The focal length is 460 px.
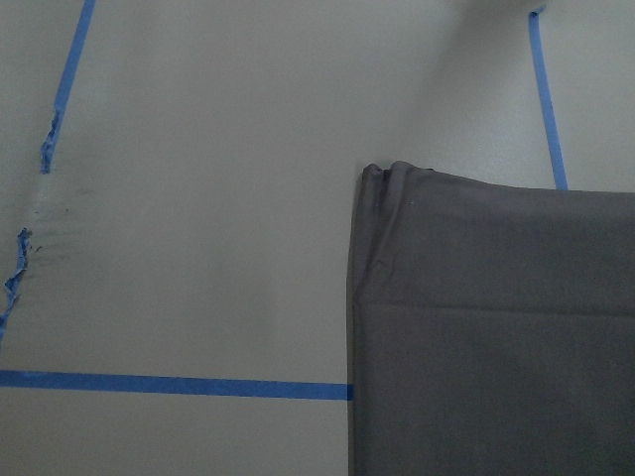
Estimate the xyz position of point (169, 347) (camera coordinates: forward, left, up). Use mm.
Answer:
(299, 96, -69)

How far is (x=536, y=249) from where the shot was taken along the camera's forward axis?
34.2cm

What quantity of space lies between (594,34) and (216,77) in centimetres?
35.0

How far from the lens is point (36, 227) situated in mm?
322

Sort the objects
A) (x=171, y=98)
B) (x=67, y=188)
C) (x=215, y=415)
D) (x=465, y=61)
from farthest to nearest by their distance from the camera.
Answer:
(x=465, y=61), (x=171, y=98), (x=67, y=188), (x=215, y=415)

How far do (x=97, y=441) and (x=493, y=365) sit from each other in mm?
254

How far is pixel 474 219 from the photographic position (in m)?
0.347

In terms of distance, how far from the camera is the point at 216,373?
296 mm

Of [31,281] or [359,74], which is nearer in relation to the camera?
[31,281]

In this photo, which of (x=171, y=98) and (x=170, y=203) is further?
(x=171, y=98)

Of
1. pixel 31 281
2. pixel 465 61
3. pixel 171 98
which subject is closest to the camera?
pixel 31 281

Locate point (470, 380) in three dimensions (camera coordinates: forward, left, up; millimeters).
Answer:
(303, -100, -92)

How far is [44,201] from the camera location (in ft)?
1.081

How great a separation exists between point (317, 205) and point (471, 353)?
149 millimetres

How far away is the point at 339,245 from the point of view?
333 mm

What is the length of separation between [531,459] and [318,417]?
5.35 inches

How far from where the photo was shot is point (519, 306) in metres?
0.324

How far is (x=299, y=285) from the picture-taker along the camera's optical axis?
1.052ft

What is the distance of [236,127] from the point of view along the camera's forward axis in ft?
1.192

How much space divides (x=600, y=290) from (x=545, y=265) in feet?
0.140

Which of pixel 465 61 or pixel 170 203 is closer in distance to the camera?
pixel 170 203

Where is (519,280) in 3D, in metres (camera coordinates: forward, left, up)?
(0.332, -0.145, -0.028)

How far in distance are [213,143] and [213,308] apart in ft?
0.427
